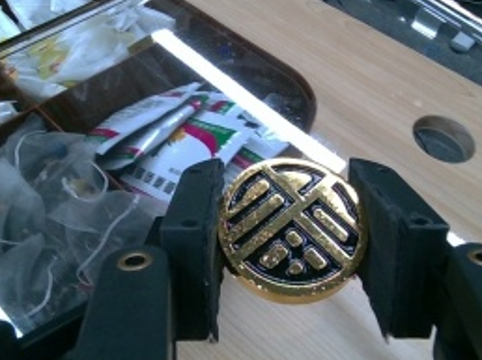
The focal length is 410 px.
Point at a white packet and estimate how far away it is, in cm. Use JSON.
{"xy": [212, 137], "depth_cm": 23.6}
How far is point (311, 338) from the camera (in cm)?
22.0
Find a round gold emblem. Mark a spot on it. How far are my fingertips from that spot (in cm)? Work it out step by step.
Where the fingertips would meet: pixel (283, 185), depth ≈ 11.2 cm
Round gold emblem: pixel (292, 232), depth ≈ 8.8 cm
Forward = object depth − fingertip depth = 8.8 − 11.2 = -2.4 cm
Right of the fingertips ≈ 0.0 cm
Down from the fingertips ≈ 0.9 cm
Straight-line distance = √(forward² + right² + down²) = √((-2.4)² + 0.0² + 0.9²) = 2.6 cm
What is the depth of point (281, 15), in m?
0.405
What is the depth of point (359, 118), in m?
0.326
